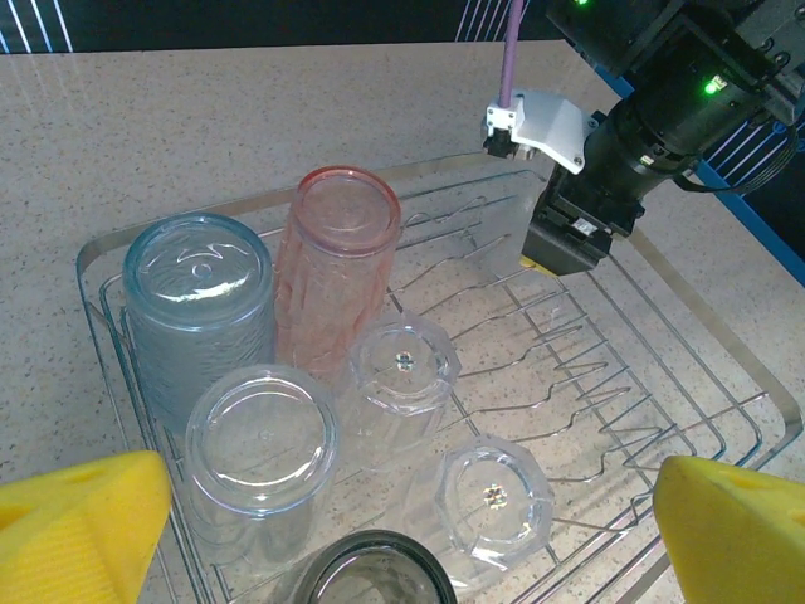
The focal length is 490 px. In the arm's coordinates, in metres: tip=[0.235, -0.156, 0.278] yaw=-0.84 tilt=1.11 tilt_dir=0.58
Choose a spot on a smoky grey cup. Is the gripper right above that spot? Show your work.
Smoky grey cup: pixel (371, 573)
Where the gripper would land: (330, 557)
Offset right in the picture ≈ 0.016 m
Offset up in the picture ≈ -0.003 m
Picture right, in the arm's axes = (cos(yaw), sin(yaw)) = (cos(-0.84), sin(-0.84)) = (0.667, -0.745)
Picture up, in the arm's axes = (-sin(yaw), cos(yaw)) = (0.745, 0.667)
Move = offset right × picture right + offset up × picture up = 0.016 × (0.667, -0.745) + (-0.003) × (0.745, 0.667) = (0.008, -0.014) m
Goal = tip + move = (0.235, -0.156) + (0.008, -0.014) = (0.243, -0.170) m
Distance to move = √(0.008² + (-0.014)²) = 0.016 m
Lined up (within 0.02 m)? 0.016 < 0.02, so yes
